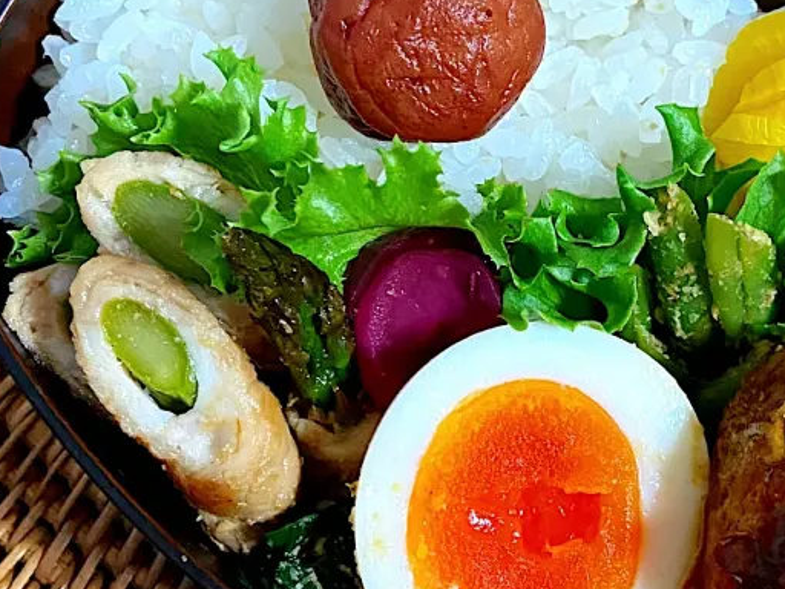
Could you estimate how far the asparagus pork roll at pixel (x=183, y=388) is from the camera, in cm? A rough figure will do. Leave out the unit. 26
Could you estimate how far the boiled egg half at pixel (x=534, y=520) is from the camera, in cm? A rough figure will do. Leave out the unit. 26
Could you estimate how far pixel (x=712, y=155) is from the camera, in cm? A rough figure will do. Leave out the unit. 27
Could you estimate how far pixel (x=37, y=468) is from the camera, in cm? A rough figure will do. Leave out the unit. 29
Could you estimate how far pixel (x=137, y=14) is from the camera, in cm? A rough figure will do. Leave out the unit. 29
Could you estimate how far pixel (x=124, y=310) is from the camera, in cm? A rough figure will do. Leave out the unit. 26
